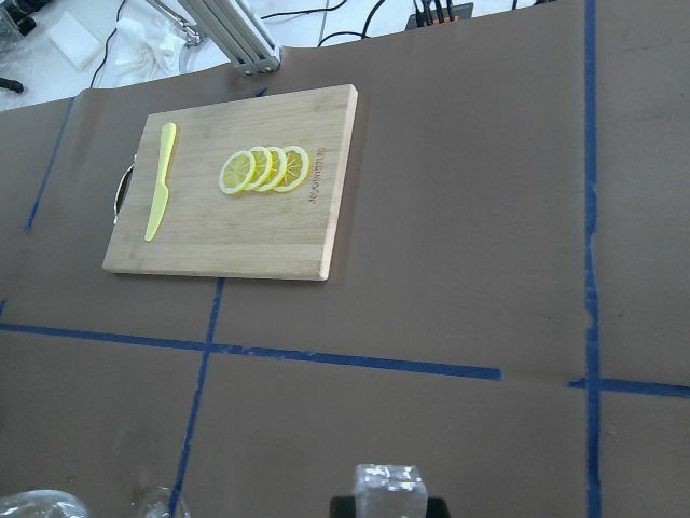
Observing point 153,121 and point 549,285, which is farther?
point 153,121

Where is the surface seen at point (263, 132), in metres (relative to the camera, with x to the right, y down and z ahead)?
(-0.103, -0.157, 0.624)

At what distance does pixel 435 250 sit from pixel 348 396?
0.546 ft

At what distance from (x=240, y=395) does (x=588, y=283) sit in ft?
1.179

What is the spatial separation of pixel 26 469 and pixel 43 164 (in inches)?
18.91

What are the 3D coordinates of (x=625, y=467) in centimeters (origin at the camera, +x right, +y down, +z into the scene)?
(21.3, 16.0, 37.8)

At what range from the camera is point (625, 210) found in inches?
17.29

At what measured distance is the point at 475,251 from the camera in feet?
1.579

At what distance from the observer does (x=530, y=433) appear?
412 millimetres

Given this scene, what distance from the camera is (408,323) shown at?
1.591 ft

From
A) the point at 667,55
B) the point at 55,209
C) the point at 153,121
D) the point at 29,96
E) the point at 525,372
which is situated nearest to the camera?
the point at 525,372

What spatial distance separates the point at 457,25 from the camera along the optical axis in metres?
0.581

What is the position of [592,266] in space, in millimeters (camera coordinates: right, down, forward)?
(215, 8, 436)

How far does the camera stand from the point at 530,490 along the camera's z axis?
0.398 metres

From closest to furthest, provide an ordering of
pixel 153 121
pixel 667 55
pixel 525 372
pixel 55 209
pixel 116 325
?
pixel 525 372 → pixel 667 55 → pixel 116 325 → pixel 153 121 → pixel 55 209

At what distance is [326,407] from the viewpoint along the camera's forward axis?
49.0 cm

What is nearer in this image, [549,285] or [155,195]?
[549,285]

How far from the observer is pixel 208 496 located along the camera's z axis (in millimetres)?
508

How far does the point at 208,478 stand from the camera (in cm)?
51.5

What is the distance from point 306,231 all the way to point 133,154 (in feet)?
1.168

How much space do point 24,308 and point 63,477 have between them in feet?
0.873

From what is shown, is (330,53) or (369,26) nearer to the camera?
(330,53)

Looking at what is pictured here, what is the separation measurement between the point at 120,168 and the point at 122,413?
36.0 centimetres
